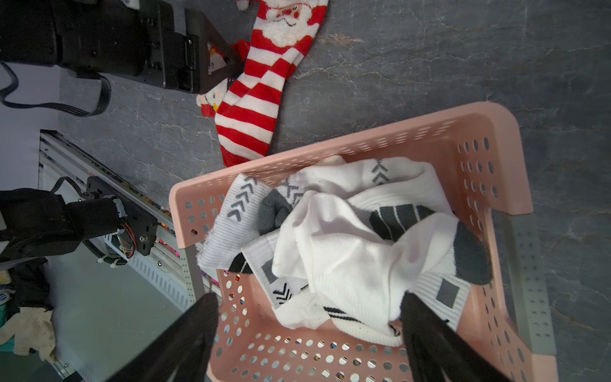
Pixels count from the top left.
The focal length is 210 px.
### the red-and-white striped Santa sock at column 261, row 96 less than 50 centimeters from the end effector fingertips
yes

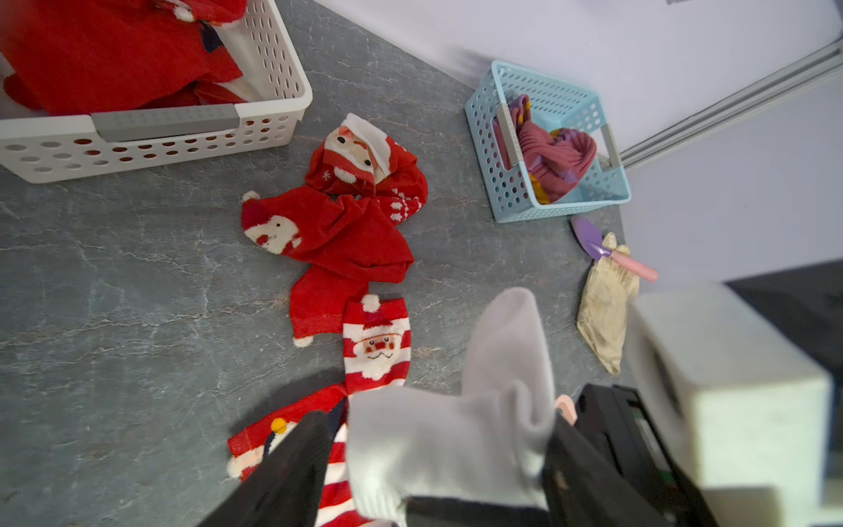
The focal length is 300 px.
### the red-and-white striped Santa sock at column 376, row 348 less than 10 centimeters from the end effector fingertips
no

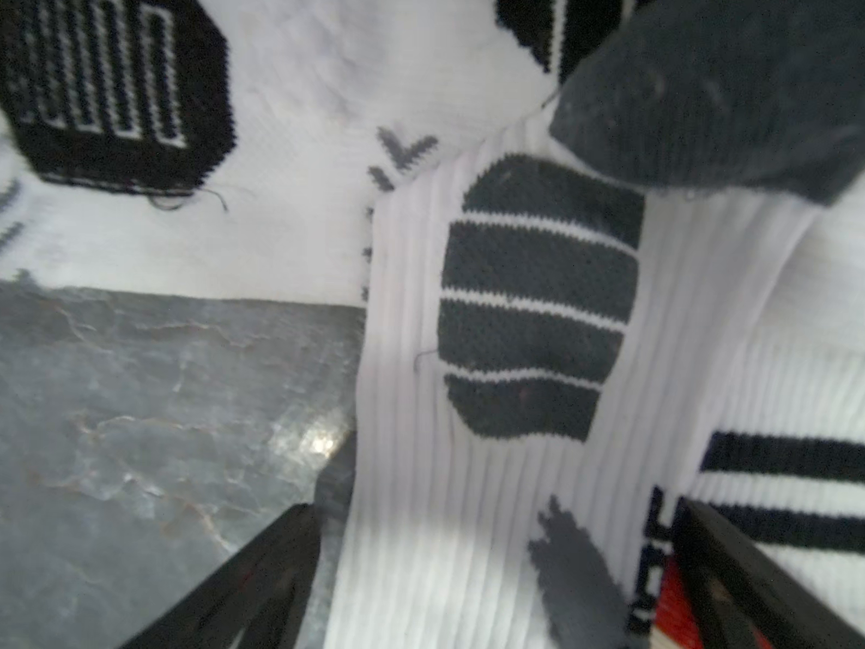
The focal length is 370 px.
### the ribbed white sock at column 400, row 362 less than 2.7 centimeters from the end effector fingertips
no

